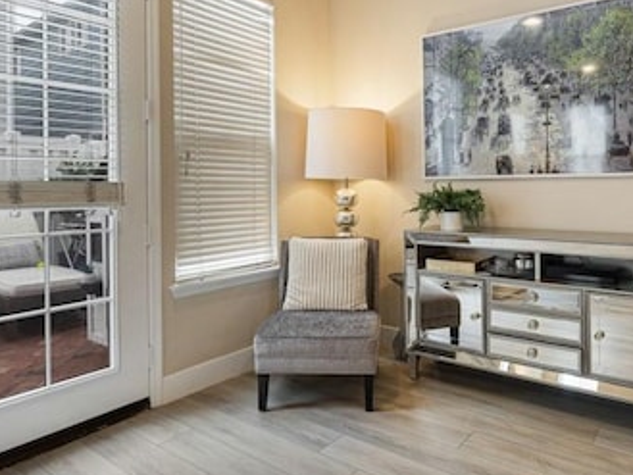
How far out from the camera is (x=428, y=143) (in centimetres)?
301

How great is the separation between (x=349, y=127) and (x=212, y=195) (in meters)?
0.88

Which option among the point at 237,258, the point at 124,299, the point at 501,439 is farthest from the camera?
the point at 237,258

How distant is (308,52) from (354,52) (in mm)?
319

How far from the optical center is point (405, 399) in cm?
261

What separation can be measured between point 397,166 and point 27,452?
2.36 m

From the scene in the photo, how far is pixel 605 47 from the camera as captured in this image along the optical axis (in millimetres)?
2257

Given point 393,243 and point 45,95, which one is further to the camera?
point 393,243

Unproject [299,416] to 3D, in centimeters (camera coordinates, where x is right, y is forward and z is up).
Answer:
(-6, 249, -84)

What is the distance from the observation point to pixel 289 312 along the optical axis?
278 cm

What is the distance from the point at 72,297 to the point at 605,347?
239 centimetres

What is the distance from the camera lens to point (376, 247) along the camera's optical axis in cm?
283

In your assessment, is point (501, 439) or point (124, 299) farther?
point (124, 299)

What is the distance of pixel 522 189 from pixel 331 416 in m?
1.57

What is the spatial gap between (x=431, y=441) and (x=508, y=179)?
1446 millimetres

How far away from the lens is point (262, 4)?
303cm

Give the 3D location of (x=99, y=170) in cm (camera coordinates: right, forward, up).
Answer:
(-98, 241, 33)

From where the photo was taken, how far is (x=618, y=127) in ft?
7.42

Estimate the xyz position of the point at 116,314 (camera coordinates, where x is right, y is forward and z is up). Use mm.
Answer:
(-919, 2538, -346)

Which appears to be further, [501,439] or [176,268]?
[176,268]

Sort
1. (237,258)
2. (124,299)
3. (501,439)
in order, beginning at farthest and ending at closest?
(237,258)
(124,299)
(501,439)

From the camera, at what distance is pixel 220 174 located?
9.60 feet

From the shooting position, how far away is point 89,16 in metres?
2.33
